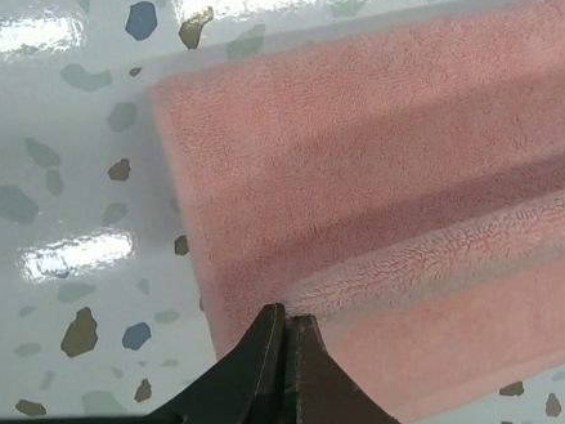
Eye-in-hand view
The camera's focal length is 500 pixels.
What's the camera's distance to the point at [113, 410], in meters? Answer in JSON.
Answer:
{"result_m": 0.257}
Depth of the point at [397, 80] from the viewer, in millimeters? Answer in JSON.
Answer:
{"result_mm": 221}
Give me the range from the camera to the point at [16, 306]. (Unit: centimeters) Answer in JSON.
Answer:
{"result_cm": 23.4}
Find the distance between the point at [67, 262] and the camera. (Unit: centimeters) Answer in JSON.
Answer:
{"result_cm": 23.4}
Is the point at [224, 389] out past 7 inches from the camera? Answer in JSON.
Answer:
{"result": false}
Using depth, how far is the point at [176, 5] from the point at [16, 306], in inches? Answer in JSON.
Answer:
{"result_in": 6.0}
